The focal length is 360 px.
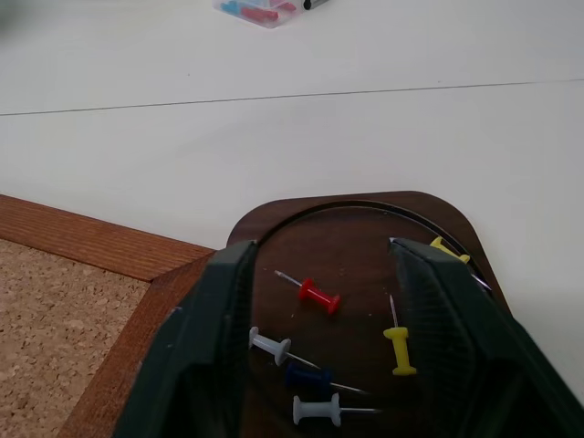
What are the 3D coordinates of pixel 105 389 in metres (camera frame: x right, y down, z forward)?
(-0.052, 0.048, 0.101)

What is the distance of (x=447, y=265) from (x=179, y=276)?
86 mm

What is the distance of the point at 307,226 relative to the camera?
0.143m

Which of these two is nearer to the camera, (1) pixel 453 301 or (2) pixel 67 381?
(1) pixel 453 301

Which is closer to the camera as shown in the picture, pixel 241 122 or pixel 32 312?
pixel 32 312

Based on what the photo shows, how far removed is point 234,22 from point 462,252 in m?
0.244

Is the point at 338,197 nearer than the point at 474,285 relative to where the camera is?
No

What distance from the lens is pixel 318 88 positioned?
21.3 cm

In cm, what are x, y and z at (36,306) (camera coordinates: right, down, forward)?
(-8.6, 3.0, 12.2)

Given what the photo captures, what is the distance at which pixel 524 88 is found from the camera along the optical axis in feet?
0.643

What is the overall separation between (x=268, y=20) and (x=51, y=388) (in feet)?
0.850

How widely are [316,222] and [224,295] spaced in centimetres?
7.8

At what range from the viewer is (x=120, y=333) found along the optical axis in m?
0.112

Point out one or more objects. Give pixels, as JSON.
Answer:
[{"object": "dark brown tray", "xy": [365, 239]}]

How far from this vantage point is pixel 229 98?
21.3 cm

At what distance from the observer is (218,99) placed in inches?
8.39

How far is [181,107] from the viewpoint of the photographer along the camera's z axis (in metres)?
0.211

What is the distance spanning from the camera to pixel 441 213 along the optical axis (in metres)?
0.138
